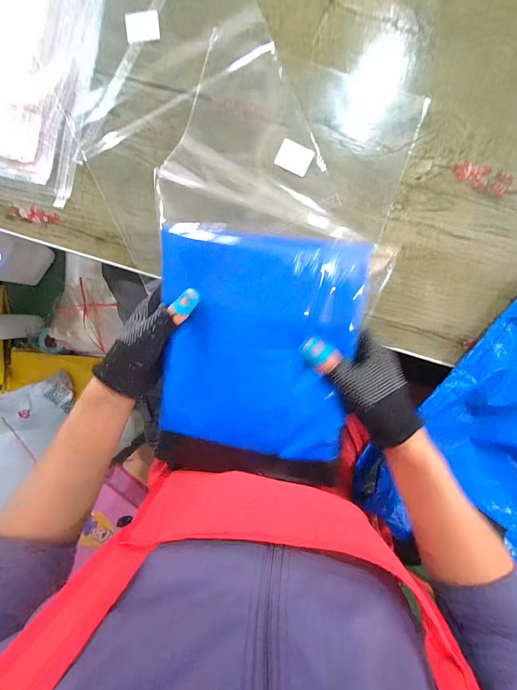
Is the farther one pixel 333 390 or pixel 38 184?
pixel 38 184

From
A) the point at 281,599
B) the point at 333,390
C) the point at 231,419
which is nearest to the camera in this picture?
the point at 281,599

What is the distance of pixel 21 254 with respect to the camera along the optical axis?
0.739 metres

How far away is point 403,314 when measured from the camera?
35.6 centimetres

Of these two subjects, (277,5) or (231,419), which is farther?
(277,5)

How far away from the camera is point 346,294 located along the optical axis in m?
0.276

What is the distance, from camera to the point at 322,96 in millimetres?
341

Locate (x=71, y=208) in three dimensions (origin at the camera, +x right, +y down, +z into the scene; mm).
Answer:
(-232, -169, 367)

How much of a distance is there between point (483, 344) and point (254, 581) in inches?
13.05

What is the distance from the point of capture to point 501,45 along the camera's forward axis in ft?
1.076

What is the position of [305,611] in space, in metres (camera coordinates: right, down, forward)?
(0.028, 0.160, 0.178)

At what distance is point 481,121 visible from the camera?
33.4 centimetres

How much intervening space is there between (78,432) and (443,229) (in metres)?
0.456

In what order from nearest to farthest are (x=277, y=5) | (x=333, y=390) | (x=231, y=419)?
(x=333, y=390), (x=231, y=419), (x=277, y=5)

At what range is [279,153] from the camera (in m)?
0.348

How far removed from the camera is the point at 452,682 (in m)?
0.167

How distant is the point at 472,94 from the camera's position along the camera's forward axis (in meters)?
0.332

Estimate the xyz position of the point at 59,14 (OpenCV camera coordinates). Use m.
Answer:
(-0.233, -0.388, 0.347)

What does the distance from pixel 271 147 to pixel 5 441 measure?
2.630 ft

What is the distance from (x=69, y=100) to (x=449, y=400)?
22.62 inches

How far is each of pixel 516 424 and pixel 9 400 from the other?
37.70 inches

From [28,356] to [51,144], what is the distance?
0.650 metres
